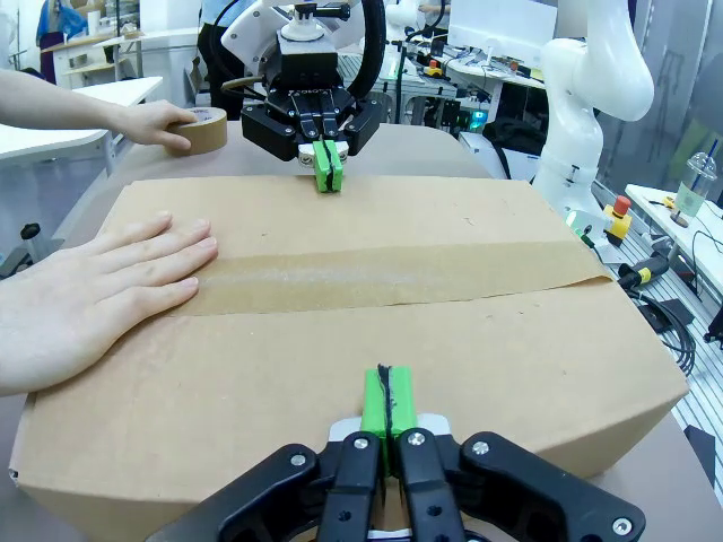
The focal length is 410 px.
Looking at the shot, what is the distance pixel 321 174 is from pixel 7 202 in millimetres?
2900

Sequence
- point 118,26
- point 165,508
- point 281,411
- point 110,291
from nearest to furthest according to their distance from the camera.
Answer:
point 165,508 < point 281,411 < point 110,291 < point 118,26

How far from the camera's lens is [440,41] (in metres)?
2.19

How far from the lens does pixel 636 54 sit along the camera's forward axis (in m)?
0.47

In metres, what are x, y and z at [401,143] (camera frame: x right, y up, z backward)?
(0.076, 0.232, -0.697)

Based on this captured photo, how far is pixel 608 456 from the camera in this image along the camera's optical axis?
0.667 feet

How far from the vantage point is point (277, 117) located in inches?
13.12

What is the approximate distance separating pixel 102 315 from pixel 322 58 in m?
0.28

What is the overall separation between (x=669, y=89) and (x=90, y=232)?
3.36 metres

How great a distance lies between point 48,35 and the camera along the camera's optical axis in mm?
2707

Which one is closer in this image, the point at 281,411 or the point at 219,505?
the point at 219,505

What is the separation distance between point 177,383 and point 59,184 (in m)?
2.93

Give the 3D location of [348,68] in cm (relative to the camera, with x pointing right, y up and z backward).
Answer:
(-5.3, 108.5, -196.0)

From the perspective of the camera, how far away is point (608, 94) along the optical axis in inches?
20.34

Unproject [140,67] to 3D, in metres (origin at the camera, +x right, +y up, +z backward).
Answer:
(-1.978, 1.889, -3.007)

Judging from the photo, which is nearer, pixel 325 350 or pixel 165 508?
pixel 165 508

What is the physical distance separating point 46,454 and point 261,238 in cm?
17.6

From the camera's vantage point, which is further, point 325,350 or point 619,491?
point 619,491

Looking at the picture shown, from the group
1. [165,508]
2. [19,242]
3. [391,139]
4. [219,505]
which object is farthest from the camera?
[19,242]

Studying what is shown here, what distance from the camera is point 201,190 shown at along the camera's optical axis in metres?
0.29

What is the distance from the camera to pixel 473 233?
0.28m

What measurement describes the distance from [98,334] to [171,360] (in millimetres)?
38

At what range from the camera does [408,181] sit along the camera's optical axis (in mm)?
333
